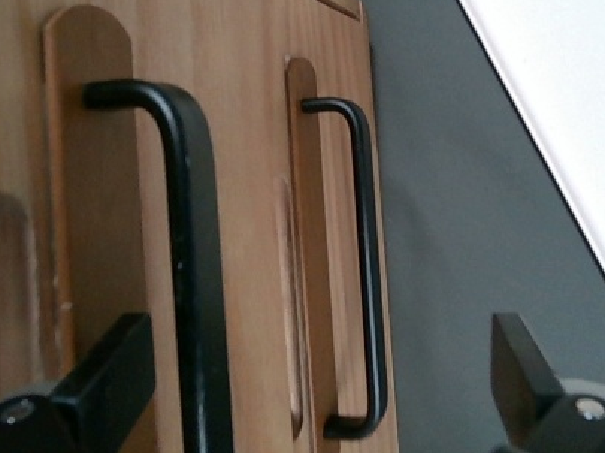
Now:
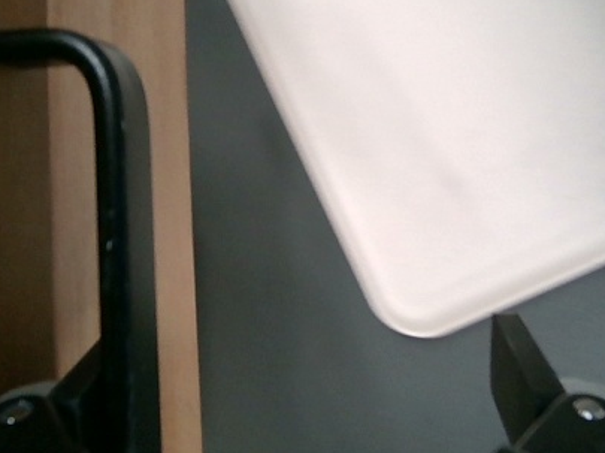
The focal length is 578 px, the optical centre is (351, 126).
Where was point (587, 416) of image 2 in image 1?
on the gripper
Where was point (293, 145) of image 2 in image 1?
[524, 137]
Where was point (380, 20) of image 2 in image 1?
out of view
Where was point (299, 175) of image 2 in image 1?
[531, 168]
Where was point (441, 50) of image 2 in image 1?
out of view
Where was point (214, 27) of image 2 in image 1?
[434, 18]
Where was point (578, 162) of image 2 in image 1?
out of view
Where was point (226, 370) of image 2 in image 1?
[456, 364]
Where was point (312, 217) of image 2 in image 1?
[547, 211]
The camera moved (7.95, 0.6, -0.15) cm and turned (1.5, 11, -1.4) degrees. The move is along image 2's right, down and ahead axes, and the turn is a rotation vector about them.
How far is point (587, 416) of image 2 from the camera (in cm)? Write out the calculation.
In image 1: it moves with the camera, so can't triangulate
Depth ≈ 9.2 cm
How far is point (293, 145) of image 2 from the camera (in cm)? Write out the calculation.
In image 1: (524, 137)
Lens distortion: small
Corrected for the turn = (524, 137) rotated by (-1.5, -11, 1.4) degrees = (408, 154)
Disparity in x = 408 - 293 = 115 px
Pixels from centre = 408 - 351 = 57 px
Depth = (focal length · move right - pixels from centre · move ahead) / disparity = (578 · 7.95 - 57 · (-0.15)) / 115 = (4595.1 - (-8.55)) / 115 = 4603.65 / 115 = 40.0 cm
